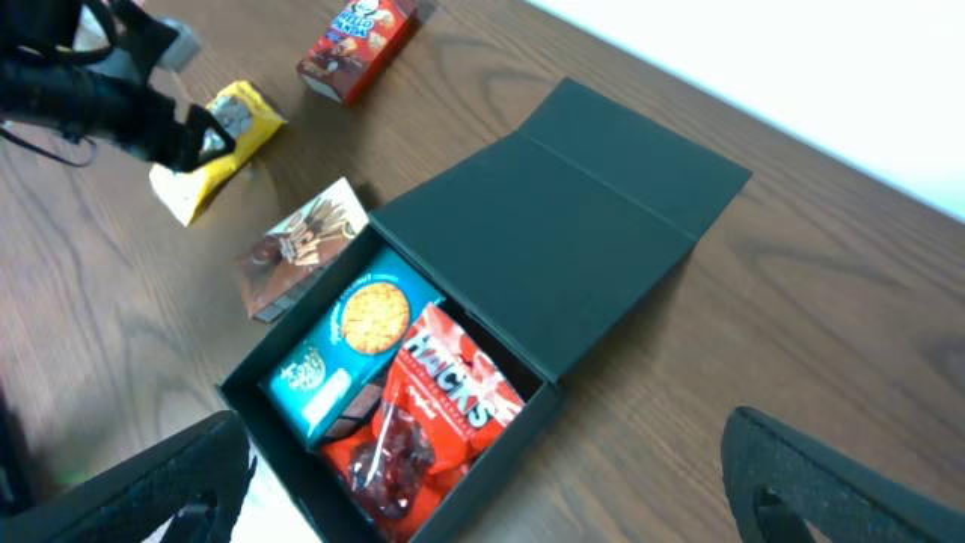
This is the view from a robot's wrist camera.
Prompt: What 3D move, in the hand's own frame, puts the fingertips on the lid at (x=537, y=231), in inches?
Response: 1.8 inches right, 2.6 inches down, 11.9 inches forward

